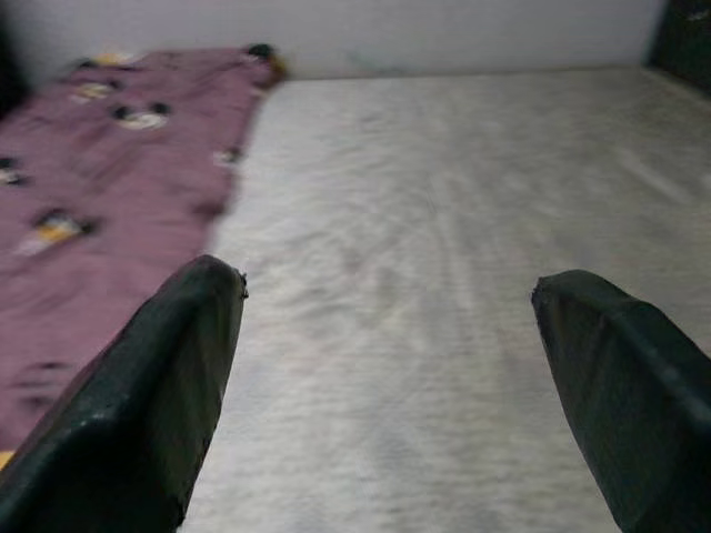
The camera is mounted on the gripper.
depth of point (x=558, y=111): 1.054 m.
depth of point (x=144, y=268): 0.606 m.
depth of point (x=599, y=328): 0.078 m.
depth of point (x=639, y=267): 0.622 m.
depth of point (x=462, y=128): 0.995 m.
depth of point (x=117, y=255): 0.634 m.
